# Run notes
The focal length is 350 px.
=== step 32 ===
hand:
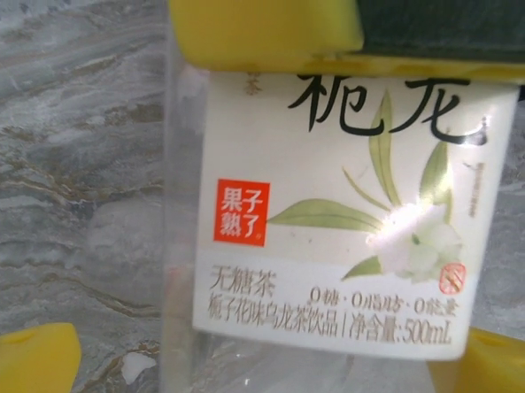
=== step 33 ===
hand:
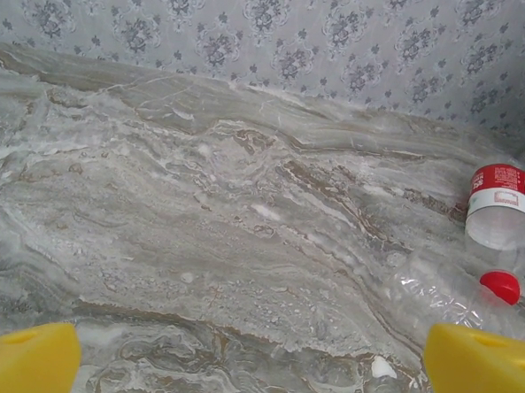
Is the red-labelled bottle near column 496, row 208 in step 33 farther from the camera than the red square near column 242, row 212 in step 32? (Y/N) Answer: Y.
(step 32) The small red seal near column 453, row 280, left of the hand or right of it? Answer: right
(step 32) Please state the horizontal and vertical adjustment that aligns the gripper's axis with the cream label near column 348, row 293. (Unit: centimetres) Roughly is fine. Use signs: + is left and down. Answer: -2, -3
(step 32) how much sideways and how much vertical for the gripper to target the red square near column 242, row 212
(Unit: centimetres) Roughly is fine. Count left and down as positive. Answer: +0, -4
